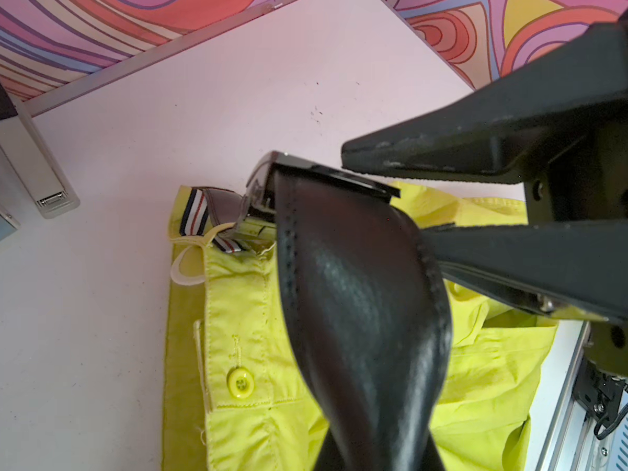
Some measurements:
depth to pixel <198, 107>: 50.6cm.
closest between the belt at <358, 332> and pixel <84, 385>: The belt at <358, 332>.
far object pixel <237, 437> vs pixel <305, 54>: Pixel <305, 54>.
